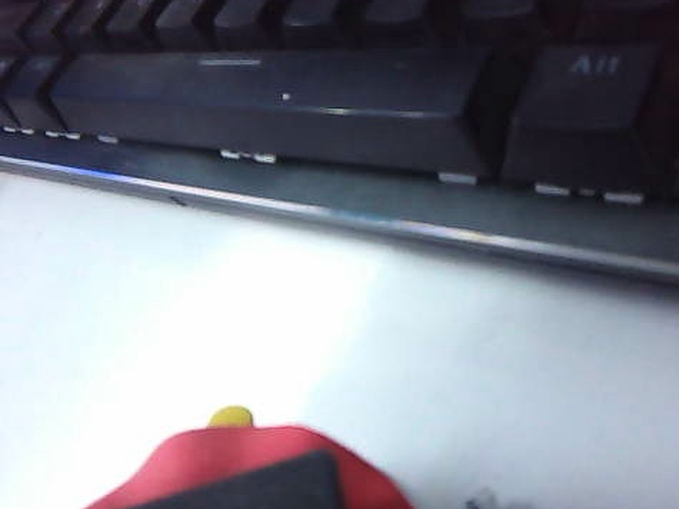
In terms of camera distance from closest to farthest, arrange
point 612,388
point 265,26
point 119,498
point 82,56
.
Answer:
1. point 119,498
2. point 612,388
3. point 265,26
4. point 82,56

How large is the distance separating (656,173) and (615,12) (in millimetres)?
24

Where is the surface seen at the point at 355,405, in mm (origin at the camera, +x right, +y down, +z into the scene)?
(3, 28, 122)

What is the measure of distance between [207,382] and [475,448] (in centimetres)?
6.0

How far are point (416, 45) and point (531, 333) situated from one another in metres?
0.053

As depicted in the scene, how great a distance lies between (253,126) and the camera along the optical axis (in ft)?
0.413

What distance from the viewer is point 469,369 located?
0.115 meters

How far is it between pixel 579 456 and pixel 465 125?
54mm

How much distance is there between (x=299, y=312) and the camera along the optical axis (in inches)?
5.40

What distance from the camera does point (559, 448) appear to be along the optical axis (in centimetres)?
10.2

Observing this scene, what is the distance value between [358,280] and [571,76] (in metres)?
0.059

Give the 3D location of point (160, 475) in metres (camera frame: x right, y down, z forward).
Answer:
(-0.021, 0.026, 0.076)

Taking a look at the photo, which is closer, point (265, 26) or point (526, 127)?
point (526, 127)

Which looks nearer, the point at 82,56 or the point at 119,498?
the point at 119,498

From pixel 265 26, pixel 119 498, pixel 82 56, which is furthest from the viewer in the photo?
pixel 82 56

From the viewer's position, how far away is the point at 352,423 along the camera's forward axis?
0.120 meters

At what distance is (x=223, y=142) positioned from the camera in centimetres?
13.6

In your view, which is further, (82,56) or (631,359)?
(82,56)

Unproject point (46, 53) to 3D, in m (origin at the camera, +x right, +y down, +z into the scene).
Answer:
(-0.078, -0.053, 0.176)

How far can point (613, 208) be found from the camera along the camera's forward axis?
9.5cm

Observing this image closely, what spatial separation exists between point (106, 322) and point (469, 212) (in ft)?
0.327

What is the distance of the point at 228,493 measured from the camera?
0.214ft

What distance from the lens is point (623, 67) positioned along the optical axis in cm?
8.9
